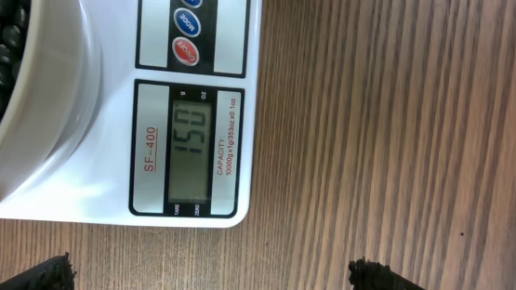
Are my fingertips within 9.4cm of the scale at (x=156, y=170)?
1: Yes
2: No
1
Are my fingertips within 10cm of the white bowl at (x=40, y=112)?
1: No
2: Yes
2
